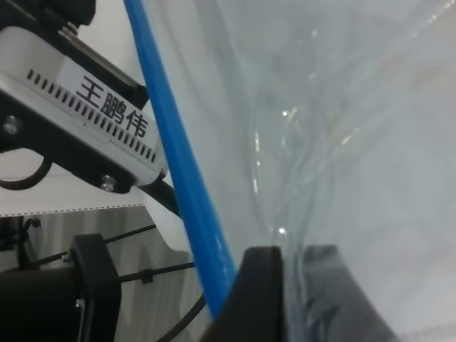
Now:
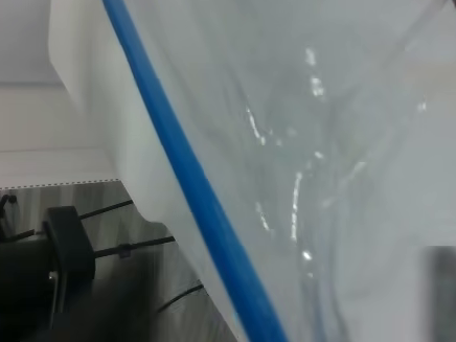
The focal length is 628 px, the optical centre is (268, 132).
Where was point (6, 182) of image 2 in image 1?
[30, 207]
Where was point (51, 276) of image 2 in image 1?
[78, 304]
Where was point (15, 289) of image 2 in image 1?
[43, 316]
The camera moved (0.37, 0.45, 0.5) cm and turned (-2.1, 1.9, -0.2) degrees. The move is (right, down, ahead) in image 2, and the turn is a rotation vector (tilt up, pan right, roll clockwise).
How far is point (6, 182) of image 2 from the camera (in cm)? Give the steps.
Same point in image 1: (30, 207)
Lens distortion: small
Corrected for the turn = (30, 207) rotated by (2.1, -1.9, 0.2) degrees = (7, 184)
Parallax in y = 184 - 182 = 2 px, too small to triangulate
Depth by eye ≈ 161.9 cm
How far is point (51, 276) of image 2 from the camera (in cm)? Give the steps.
Same point in image 1: (78, 304)
Lens distortion: small
Corrected for the turn = (78, 304) rotated by (2.1, -1.9, 0.2) degrees = (56, 280)
Parallax in x = 56 - 51 = 5 px, too small to triangulate
Depth by eye ≈ 60.1 cm
